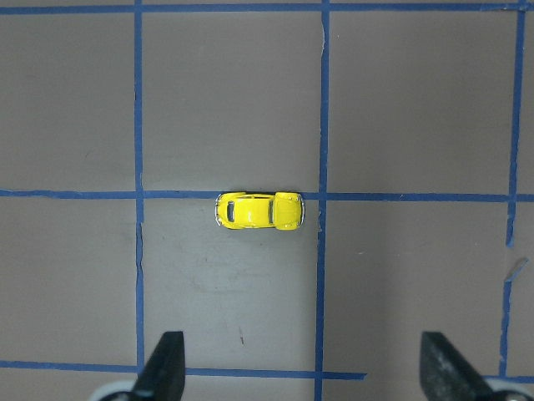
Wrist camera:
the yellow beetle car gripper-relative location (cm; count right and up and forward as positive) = -4.9, 1.4, 31.2
